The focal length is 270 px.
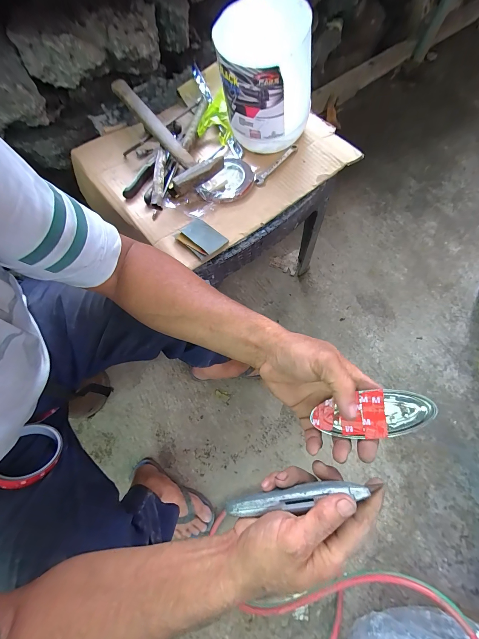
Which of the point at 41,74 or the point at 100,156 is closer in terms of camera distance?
the point at 100,156

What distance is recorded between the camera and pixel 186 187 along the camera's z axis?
1.570 ft

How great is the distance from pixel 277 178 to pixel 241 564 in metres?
0.552

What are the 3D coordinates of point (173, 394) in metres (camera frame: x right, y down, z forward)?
(-0.199, 0.227, 0.817)

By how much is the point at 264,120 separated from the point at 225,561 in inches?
23.16

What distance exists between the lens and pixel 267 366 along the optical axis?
29.0 centimetres

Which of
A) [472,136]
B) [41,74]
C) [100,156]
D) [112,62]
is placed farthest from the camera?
[472,136]

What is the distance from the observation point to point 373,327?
2.889 ft

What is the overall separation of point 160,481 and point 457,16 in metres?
2.373

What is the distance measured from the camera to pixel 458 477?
74.6cm

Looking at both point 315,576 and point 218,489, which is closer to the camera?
point 315,576

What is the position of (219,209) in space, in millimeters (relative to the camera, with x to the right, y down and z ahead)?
(-36, -198, 487)

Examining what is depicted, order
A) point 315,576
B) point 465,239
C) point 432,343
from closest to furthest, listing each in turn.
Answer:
point 315,576, point 432,343, point 465,239

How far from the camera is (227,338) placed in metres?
0.305

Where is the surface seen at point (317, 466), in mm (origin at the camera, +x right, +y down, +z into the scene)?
(77, 145, 265)

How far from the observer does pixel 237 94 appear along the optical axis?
0.435m

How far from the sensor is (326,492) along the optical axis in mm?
239

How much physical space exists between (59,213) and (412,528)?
1013 millimetres

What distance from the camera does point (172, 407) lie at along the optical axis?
31.74 inches

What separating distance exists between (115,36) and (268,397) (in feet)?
3.235

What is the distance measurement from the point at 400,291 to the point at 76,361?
3.170 ft

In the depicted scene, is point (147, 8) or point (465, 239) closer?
point (147, 8)

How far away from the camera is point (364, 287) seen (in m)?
0.922
